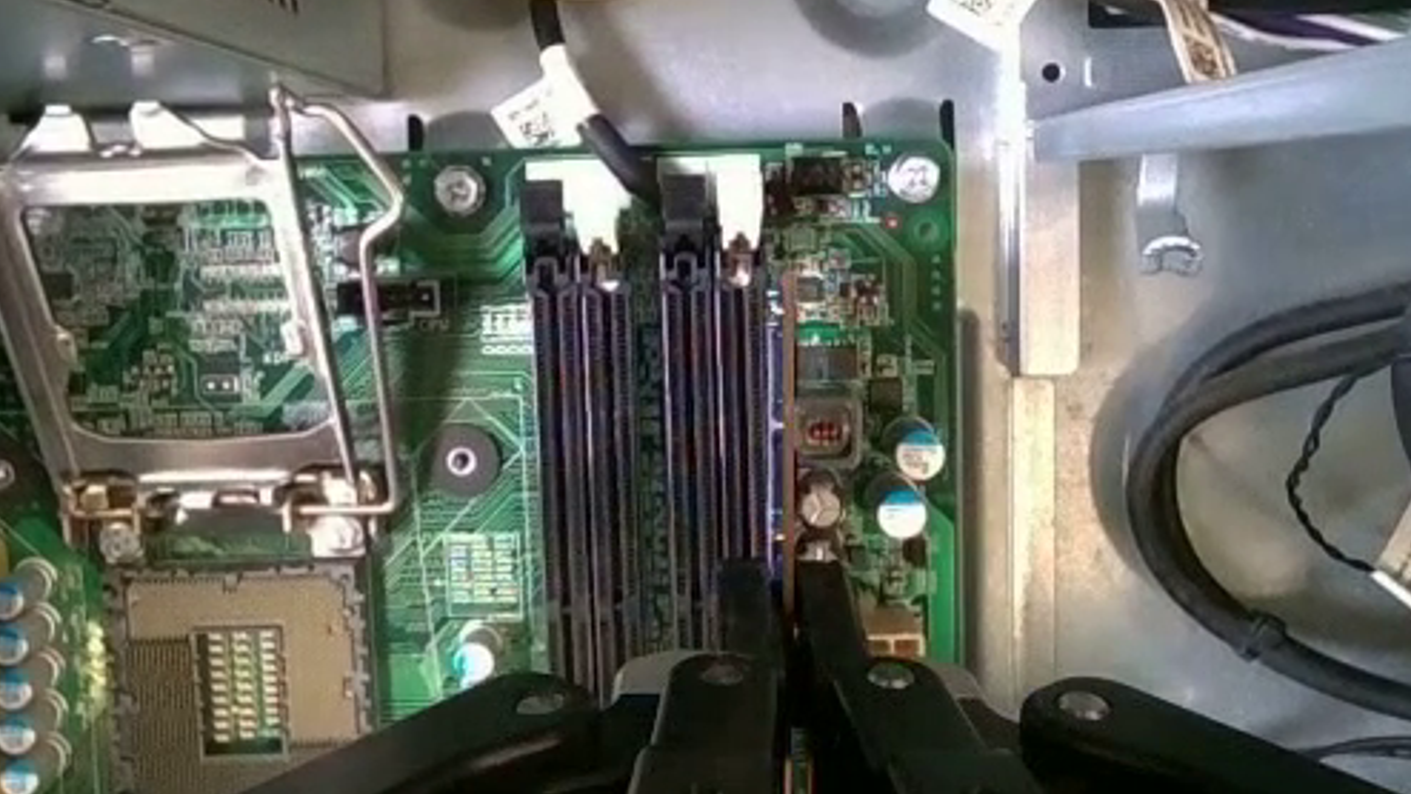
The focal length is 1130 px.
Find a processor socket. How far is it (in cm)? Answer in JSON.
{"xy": [232, 675], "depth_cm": 18.5}
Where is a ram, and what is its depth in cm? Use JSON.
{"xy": [784, 446], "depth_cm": 17.7}
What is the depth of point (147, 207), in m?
0.178
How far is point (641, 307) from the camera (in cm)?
17.6
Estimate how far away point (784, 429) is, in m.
0.177
